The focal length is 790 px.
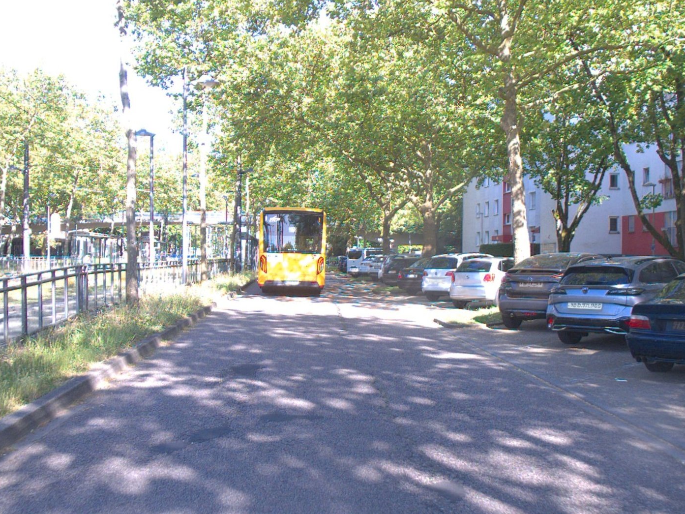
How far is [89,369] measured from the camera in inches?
362

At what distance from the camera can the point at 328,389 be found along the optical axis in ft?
30.2

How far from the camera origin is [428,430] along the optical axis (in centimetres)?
712

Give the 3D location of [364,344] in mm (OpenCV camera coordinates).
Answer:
(371, 1446, 13882)

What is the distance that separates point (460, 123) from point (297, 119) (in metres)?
6.70

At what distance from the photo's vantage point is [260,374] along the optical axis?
10217 mm

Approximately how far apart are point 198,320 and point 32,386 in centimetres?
1022

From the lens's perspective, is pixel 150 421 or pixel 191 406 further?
pixel 191 406

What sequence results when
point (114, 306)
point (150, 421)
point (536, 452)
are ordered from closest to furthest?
point (536, 452)
point (150, 421)
point (114, 306)

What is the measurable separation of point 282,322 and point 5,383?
1037 centimetres

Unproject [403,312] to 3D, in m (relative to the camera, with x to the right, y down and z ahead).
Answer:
(1.68, 1.45, 21.86)

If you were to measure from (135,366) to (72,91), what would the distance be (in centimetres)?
3452

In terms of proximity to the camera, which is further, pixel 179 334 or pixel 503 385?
pixel 179 334

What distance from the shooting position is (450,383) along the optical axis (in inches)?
385

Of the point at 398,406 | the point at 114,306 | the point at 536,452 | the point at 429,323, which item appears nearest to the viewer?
the point at 536,452

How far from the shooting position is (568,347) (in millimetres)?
13273

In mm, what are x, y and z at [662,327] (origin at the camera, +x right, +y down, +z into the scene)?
(3990, 840, 10093)

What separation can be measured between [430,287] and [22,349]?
18.1 m

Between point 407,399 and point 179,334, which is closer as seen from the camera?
point 407,399

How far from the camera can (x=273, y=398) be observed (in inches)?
336

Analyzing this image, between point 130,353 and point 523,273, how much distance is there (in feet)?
28.9

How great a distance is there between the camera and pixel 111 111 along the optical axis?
51.2m

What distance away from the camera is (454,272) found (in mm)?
23849
